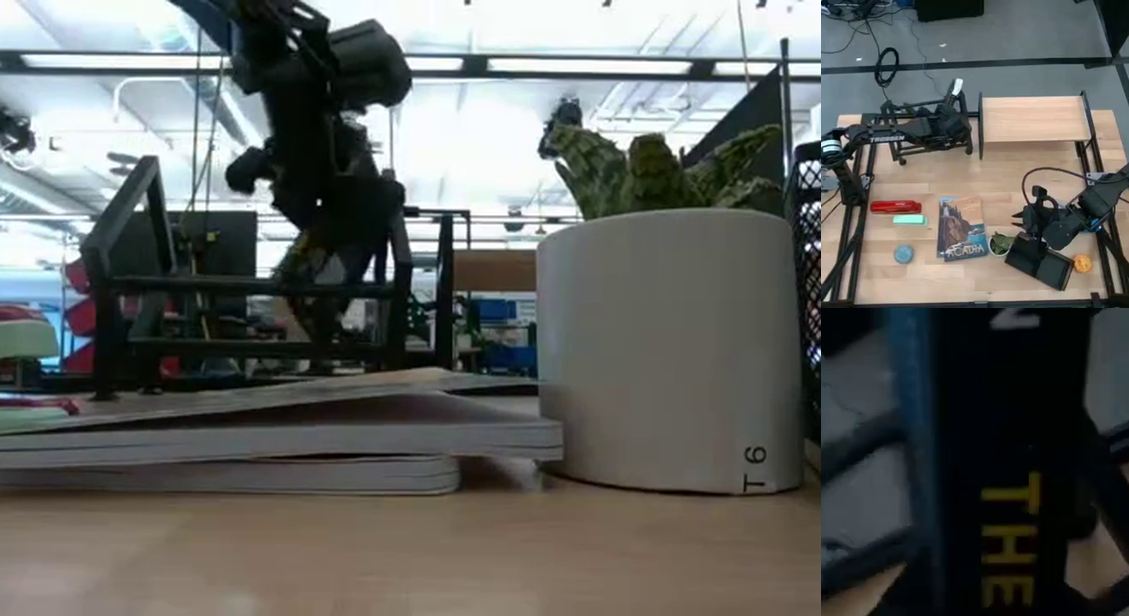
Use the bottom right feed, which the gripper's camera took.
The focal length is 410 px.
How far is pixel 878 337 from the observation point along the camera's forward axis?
5.710ft

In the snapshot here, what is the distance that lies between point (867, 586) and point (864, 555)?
0.074 feet

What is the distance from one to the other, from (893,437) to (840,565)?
0.433 ft

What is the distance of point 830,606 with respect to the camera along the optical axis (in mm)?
292

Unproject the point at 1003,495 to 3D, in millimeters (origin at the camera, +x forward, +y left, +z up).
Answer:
(59, -4, -5)

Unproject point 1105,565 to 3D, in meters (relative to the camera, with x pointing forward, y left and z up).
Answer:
(0.261, -0.080, -0.065)

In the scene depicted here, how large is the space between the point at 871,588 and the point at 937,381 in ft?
0.89

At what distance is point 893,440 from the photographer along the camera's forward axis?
8.53 inches

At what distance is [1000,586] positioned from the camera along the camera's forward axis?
6.4cm

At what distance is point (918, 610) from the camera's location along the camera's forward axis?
6.7 centimetres

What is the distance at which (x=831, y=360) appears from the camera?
68.79 inches

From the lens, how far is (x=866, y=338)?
1761mm

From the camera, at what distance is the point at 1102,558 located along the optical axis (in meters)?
0.26

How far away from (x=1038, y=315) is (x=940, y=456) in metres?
0.02

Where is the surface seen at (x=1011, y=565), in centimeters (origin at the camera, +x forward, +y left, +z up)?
(6.3, -0.5, -1.6)

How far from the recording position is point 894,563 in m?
0.30
